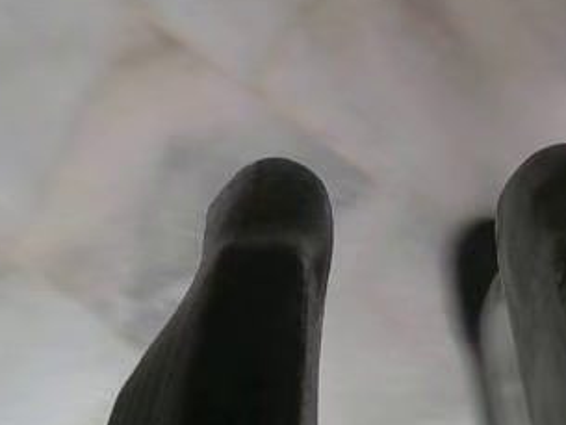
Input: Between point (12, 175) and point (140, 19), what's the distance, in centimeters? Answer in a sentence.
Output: The distance from point (12, 175) to point (140, 19) is 17 centimeters.
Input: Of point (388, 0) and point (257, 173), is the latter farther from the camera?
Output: No.
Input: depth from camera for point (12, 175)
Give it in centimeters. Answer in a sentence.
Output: Along the camera's viewing axis, point (12, 175) is 66 centimeters out.
